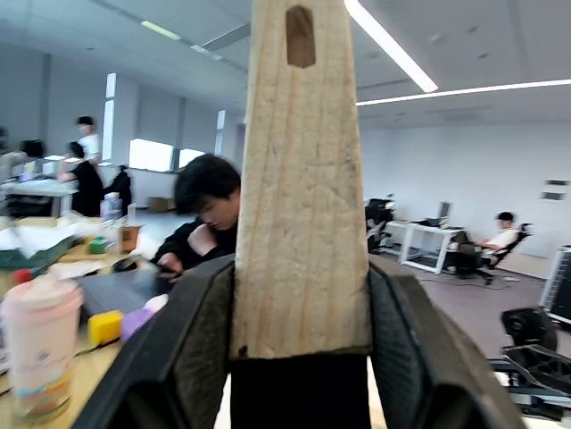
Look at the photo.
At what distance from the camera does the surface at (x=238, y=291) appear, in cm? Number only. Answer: 8.1
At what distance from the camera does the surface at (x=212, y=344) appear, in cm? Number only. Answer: 6.9
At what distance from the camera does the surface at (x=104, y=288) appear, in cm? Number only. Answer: 67.6
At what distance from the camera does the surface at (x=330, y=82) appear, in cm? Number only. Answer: 9.1
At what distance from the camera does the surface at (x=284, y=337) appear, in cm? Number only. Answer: 7.8
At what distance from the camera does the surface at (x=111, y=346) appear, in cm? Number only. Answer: 47.3
